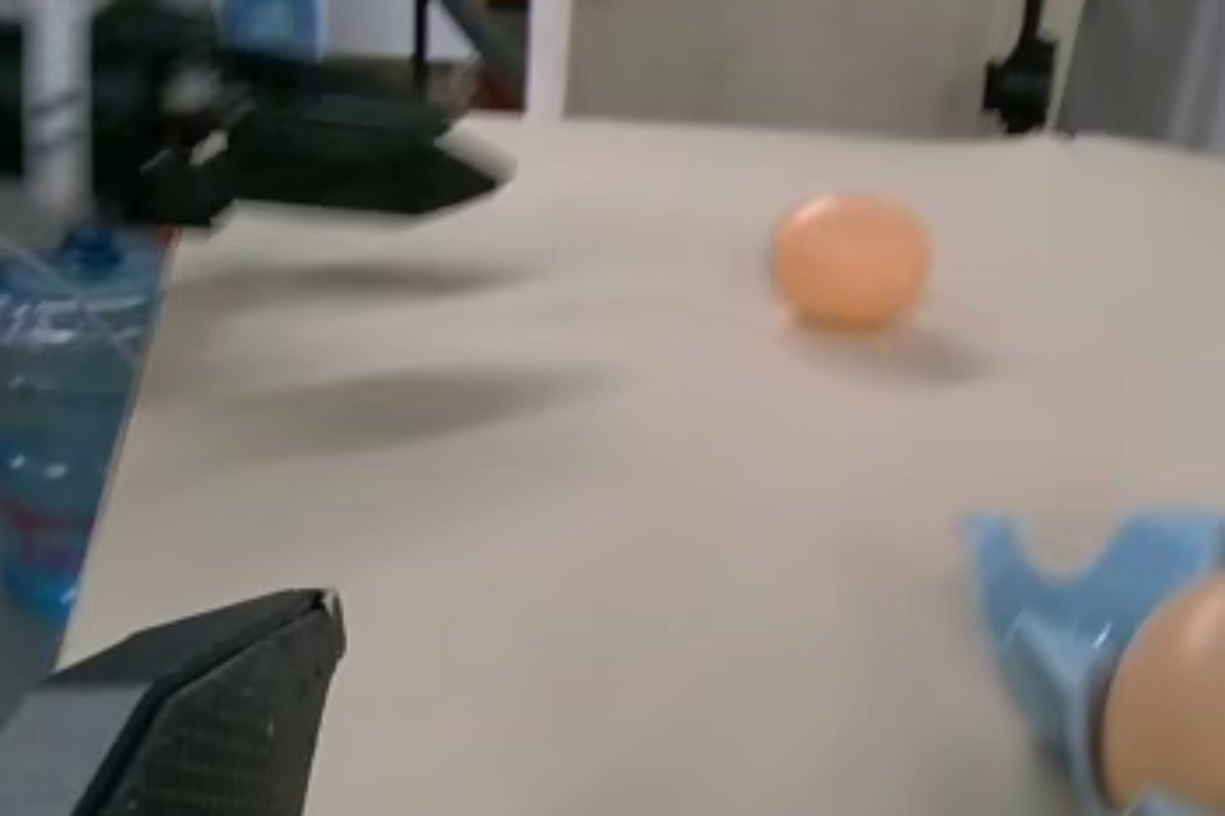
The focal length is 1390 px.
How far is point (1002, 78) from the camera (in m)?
1.129
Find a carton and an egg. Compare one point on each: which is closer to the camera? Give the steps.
Carton: at (1069, 583), depth ≈ 26.4 cm
Egg: at (855, 253), depth ≈ 41.4 cm
Compare the depths: 26.4 < 41.4
Answer: carton
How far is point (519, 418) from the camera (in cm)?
34.8
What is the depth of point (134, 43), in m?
0.330
